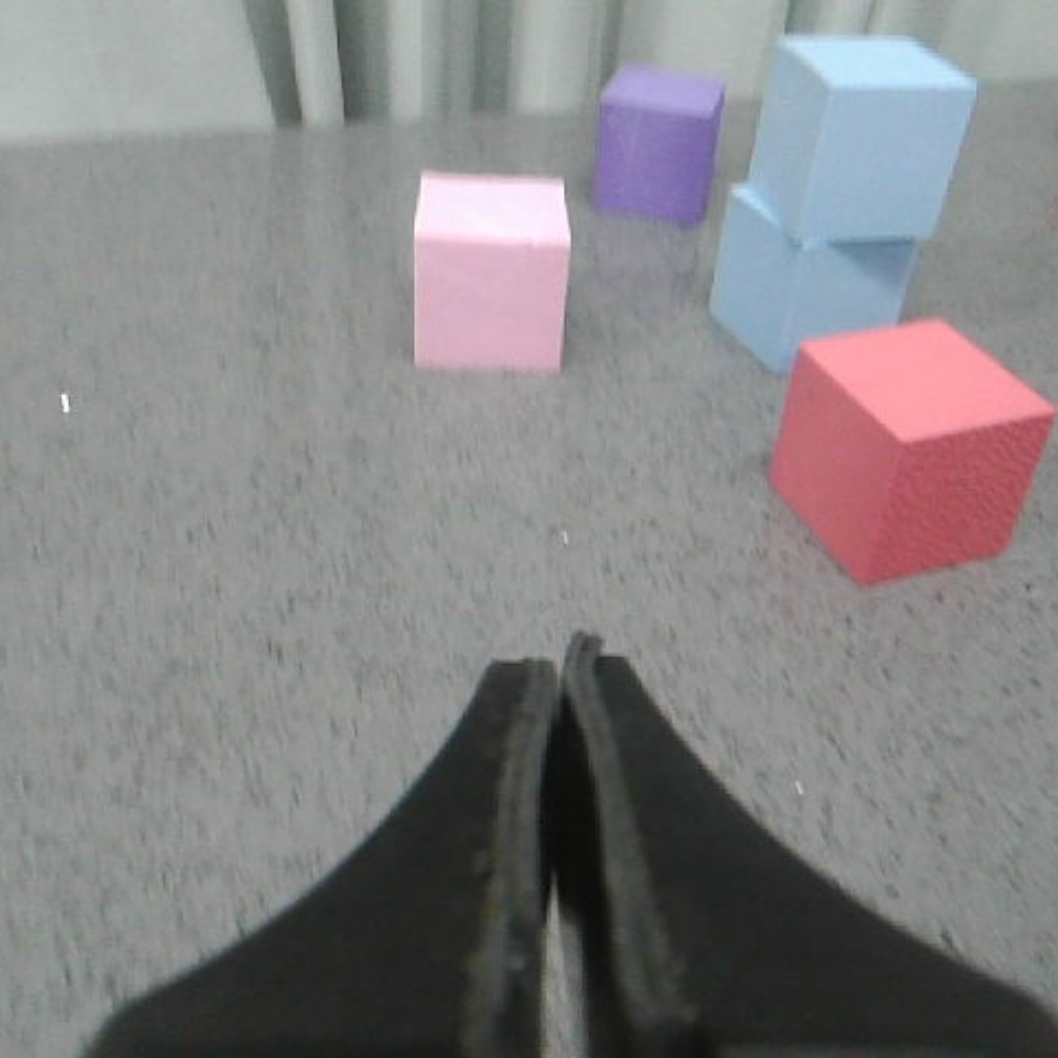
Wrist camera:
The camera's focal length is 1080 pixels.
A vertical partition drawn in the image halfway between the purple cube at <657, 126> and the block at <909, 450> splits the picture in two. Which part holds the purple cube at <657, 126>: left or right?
left

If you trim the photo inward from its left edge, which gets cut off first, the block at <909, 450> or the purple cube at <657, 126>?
the purple cube

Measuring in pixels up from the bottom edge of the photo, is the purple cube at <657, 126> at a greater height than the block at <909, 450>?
yes

